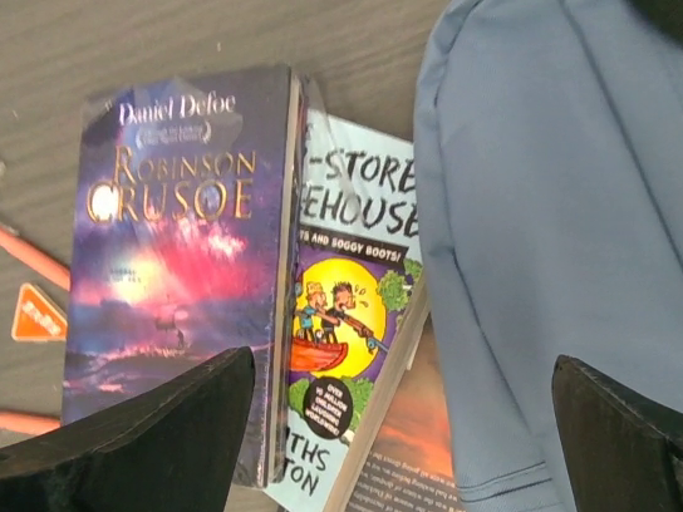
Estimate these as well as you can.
- The bag at pixel (678, 203): nearer than 0.3m to the end effector's fingertips?
- Yep.
- what sideways move puts the gripper in line with the Treehouse book at pixel (360, 254) (metres)?
- Left 0.022m.
- Left/right offset of the orange triangular tag at pixel (39, 326) with respect to the end effector (metres)?
- Left 0.239m.
- Distance from the jaw tips to the orange-pink pen at pixel (24, 251) along the approach axis (metres)?
- 0.167m.
- Do you need to move left to be aligned with the orange-pink pen at pixel (24, 251)?
- Yep.
- How far is the orange triangular tag at pixel (39, 326) beyond where the jaws currently end, along the gripper axis (metres)?
- 0.128m.
